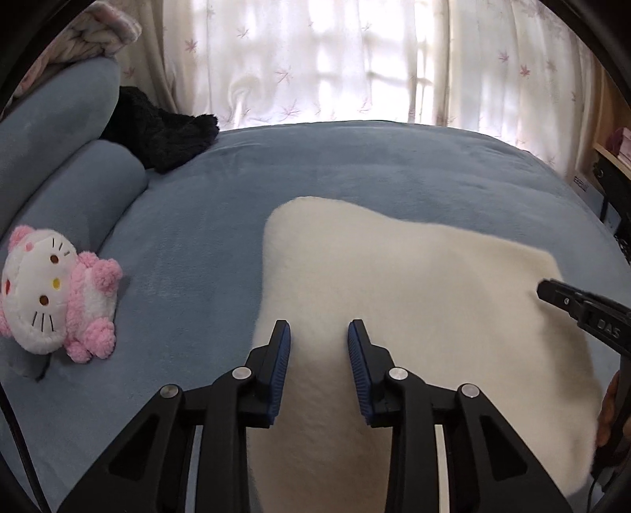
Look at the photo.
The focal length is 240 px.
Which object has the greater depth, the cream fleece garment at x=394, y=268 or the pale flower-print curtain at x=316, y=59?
the pale flower-print curtain
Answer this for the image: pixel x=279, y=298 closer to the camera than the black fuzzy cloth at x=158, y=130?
yep
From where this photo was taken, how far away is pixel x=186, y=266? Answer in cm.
approx. 30.3 cm
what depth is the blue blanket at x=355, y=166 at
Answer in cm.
approx. 47.1 cm
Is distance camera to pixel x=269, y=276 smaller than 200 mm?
yep
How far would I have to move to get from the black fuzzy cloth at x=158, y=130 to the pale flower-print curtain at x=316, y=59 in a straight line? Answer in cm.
approx. 57.7 cm
